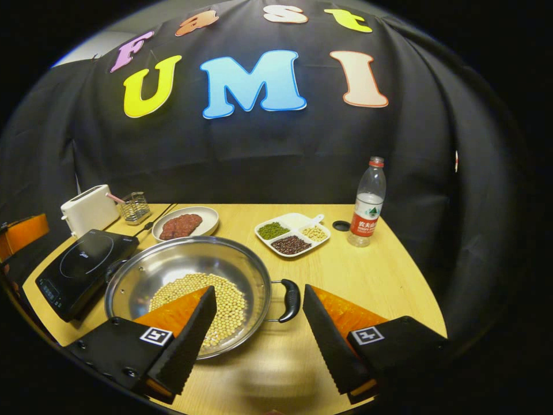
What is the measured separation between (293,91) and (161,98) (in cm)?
50.7

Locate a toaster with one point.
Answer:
(88, 211)

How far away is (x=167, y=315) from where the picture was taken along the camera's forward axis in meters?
0.081

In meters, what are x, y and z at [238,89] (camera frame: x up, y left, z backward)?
(0.459, 0.116, -0.499)

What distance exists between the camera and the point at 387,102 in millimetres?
468

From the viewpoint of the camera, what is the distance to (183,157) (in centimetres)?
62.1

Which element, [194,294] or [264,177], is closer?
[194,294]

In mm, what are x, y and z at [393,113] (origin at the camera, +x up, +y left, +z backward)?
(383, -431, -483)

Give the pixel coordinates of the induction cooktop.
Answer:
[83, 268]

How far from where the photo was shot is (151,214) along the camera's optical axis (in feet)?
1.963

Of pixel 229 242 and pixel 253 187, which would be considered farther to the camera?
pixel 253 187

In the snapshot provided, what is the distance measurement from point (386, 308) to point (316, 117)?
1.998 ft

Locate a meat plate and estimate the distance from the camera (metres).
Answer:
[185, 223], 0.491 metres

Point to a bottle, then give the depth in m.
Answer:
(367,202), 0.356 m

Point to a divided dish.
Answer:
(292,234)

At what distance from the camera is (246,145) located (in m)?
0.592

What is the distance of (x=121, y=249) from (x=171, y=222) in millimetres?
199

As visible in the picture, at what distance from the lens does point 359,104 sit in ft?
1.611

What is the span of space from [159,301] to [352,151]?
2.301 ft

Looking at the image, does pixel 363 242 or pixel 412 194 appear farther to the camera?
pixel 412 194

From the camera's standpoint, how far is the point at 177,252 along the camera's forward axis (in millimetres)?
323

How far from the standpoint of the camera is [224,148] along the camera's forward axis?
1.971ft
